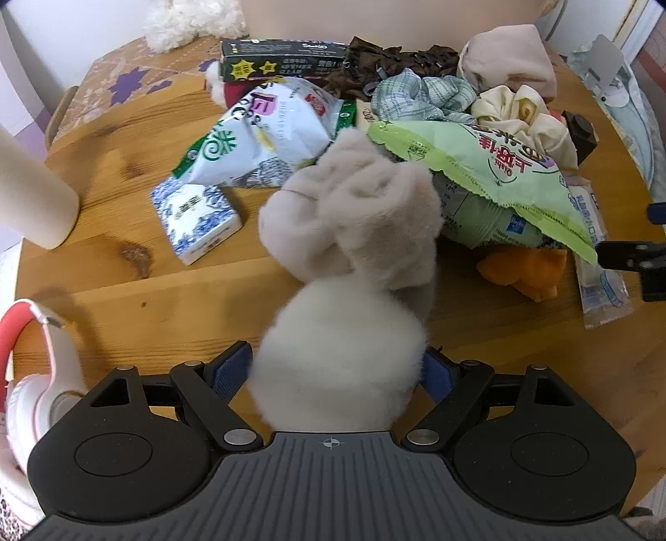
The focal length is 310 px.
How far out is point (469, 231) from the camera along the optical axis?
14.4 centimetres

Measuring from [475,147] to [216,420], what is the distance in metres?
0.144

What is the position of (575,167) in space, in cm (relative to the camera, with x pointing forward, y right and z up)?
(15.5, 16.1, 7.3)

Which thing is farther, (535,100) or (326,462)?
(535,100)

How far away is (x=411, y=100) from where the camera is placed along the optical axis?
178 mm

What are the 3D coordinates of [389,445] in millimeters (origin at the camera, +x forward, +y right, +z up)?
(60, 12, -37)

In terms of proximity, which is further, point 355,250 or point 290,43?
point 290,43

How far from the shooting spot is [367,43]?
0.179 metres

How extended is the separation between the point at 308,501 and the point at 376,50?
243 millimetres

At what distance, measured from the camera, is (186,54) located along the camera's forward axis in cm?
27.1

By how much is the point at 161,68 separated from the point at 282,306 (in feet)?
1.073

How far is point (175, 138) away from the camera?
230 millimetres

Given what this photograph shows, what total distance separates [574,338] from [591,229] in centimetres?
8.7

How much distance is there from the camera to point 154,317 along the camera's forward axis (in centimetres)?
18.8

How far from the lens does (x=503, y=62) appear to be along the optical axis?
0.169 metres

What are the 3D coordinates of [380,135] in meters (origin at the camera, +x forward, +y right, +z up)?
(0.124, 0.019, 0.060)

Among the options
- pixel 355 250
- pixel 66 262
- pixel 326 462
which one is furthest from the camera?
pixel 66 262

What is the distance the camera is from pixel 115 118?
0.247 meters

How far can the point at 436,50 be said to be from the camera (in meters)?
0.211

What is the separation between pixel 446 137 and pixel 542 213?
0.057 metres

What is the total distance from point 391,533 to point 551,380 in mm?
70

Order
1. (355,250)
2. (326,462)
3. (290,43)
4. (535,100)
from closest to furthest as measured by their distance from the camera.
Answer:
1. (326,462)
2. (355,250)
3. (535,100)
4. (290,43)

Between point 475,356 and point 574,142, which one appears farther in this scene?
point 574,142
